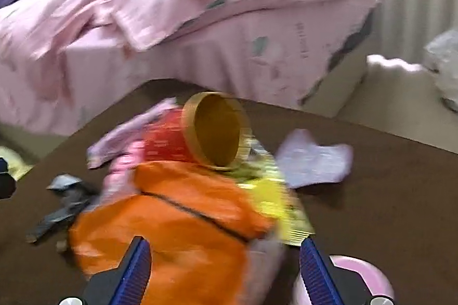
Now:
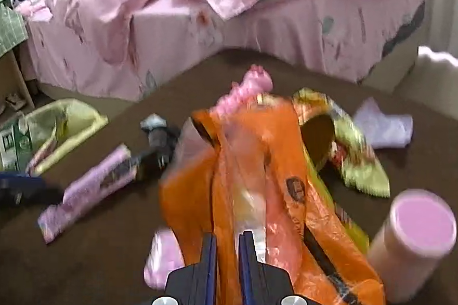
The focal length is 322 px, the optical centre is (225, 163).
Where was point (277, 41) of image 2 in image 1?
[204, 68]
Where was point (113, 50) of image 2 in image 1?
[47, 86]
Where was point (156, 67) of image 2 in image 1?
[88, 102]
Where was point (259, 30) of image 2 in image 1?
[184, 58]
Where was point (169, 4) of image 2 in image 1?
[97, 36]
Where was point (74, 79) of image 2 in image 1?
[18, 115]
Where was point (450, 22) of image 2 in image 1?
[402, 27]
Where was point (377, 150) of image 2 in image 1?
[303, 190]
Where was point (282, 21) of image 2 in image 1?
[208, 46]
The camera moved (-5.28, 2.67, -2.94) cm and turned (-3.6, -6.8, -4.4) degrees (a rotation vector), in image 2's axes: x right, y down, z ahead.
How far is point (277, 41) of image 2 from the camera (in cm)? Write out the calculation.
Match in image 1: (204, 68)
Lens distortion: too large to triangulate
Depth by eye ≈ 51.8 cm
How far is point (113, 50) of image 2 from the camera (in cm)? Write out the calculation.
Match in image 1: (47, 86)
Lens distortion: too large to triangulate
Depth by eye ≈ 74.6 cm
